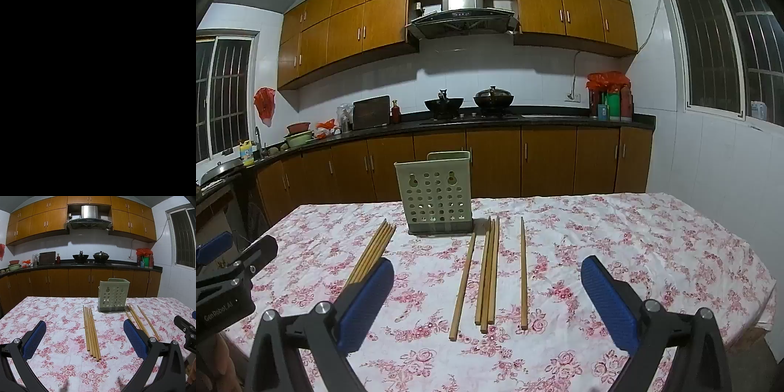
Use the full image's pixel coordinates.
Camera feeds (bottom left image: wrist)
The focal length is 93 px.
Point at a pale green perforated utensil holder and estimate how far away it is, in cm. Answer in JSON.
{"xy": [113, 297], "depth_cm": 39.5}
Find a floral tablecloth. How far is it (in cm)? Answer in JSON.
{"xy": [58, 321], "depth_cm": 34.8}
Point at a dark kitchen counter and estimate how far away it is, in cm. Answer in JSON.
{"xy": [100, 264], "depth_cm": 155.9}
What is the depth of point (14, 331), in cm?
25.1
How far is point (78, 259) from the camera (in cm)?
164.0
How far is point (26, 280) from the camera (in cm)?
156.3
